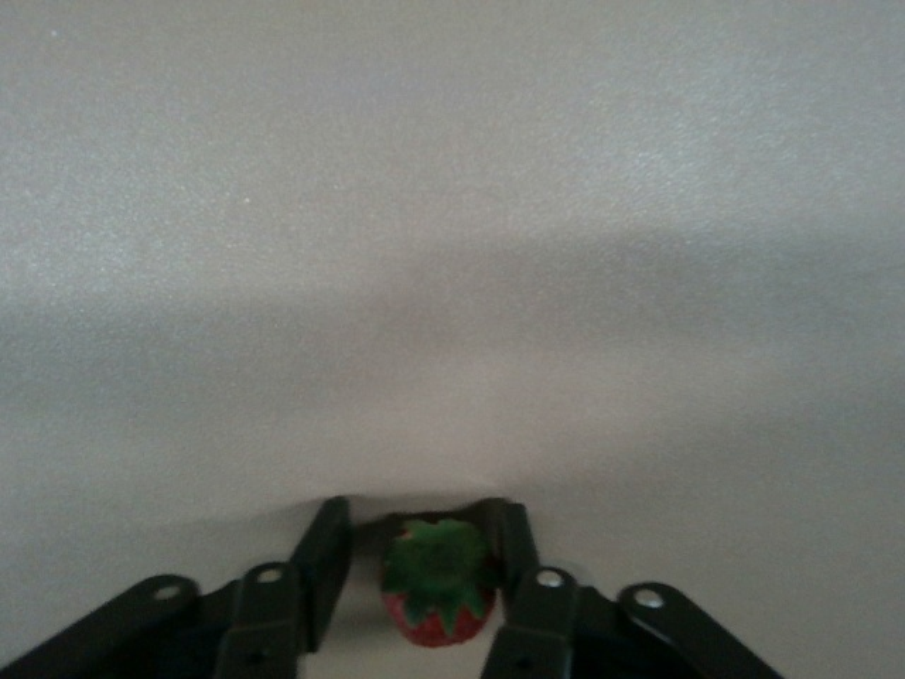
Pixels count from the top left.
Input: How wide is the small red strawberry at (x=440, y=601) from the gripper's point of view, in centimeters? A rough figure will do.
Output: Something like 3 centimeters.
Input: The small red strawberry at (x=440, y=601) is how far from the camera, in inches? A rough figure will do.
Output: It's 5 inches away.
